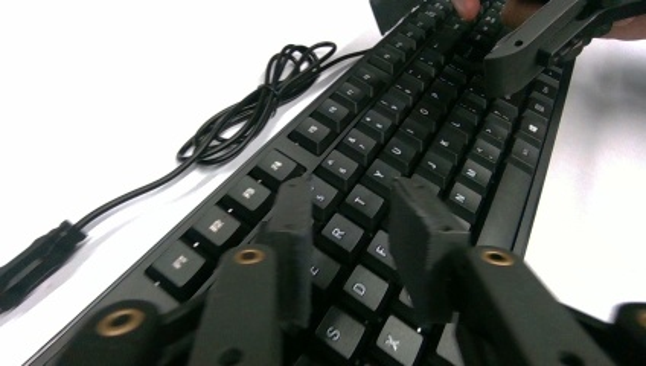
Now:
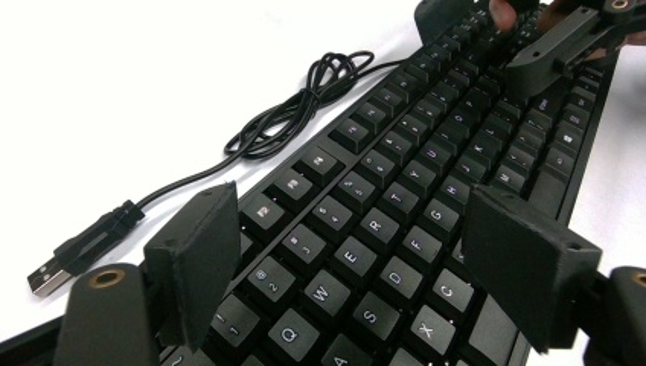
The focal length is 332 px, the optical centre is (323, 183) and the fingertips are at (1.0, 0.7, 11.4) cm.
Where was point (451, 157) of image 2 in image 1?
[417, 154]
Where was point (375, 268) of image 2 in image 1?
[338, 279]
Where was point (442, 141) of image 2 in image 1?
[407, 136]
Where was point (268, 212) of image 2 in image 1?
[222, 226]
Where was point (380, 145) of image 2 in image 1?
[342, 145]
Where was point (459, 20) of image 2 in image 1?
[422, 6]
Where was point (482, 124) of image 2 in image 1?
[448, 116]
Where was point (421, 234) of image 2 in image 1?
[385, 238]
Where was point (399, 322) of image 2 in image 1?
[365, 335]
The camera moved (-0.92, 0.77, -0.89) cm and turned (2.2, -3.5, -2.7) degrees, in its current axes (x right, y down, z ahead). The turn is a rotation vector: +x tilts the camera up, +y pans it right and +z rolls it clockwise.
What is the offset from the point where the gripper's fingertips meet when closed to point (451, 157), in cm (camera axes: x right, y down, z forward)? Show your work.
Same point in image 1: (417, 154)
Lens distortion: small
Corrected for the turn = (417, 154) rotated by (-2.2, 3.5, 2.7) degrees = (440, 171)
Parallax in y = 171 - 157 = 14 px
Pixels from centre = 171 - 183 = -12 px
Depth = (focal length · move down - pixels from centre · move ahead) / parallax = (332 · 0.77 - (-12) · (-0.89)) / 14 = (255.64 - 10.68) / 14 = 244.96 / 14 = 17.5 cm
Right of the camera = (x - centre x) · depth / focal length = (451 - 323) · 17.5 / 332 = 6.7 cm
Down from the camera = (y - centre y) · depth / focal length = (157 - 183) · 17.5 / 332 = -1.4 cm
Offset = (right, down, depth) - fingertips = (6.7, -1.4, 17.5) - (1.0, 0.7, 11.4) = (5.7, -2.1, 6.1) cm
If I closed now, would that point be between the fingertips? no
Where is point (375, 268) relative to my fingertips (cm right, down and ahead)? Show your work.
Same point in image 1: (338, 279)
Lens distortion: small
Corrected for the turn = (338, 279) rotated by (-2.2, 3.5, 2.7) degrees = (354, 295)
Parallax in y = 295 - 268 = 27 px
Pixels from centre = 295 - 183 = 112 px
Depth = (focal length · move down - pixels from centre · move ahead) / parallax = (332 · 0.77 - 112 · (-0.89)) / 27 = (255.64 - (-99.68)) / 27 = 355.32 / 27 = 13.2 cm
Right of the camera = (x - centre x) · depth / focal length = (375 - 323) · 13.2 / 332 = 2.1 cm
Down from the camera = (y - centre y) · depth / focal length = (268 - 183) · 13.2 / 332 = 3.4 cm
Offset = (right, down, depth) - fingertips = (2.1, 3.4, 13.2) - (1.0, 0.7, 11.4) = (1.1, 2.7, 1.8) cm
If I closed now, would that point be between the fingertips? no
